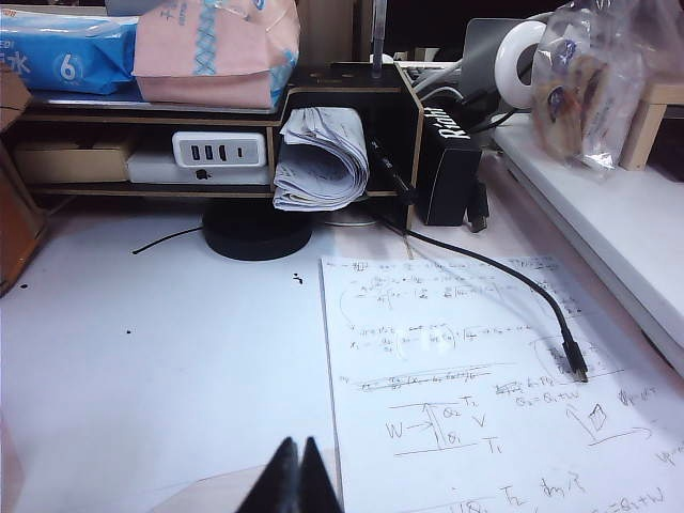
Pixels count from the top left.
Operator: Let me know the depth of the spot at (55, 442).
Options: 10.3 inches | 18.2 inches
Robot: 10.3 inches
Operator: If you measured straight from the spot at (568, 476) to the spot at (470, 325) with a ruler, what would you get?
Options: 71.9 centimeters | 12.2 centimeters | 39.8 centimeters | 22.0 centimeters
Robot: 12.2 centimeters
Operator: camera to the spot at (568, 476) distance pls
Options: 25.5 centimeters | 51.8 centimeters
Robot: 25.5 centimeters
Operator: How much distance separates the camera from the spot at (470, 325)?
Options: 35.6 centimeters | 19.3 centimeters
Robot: 35.6 centimeters
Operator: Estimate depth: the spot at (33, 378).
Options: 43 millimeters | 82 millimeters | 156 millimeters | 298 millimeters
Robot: 298 millimeters
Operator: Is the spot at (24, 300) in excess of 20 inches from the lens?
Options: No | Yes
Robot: No
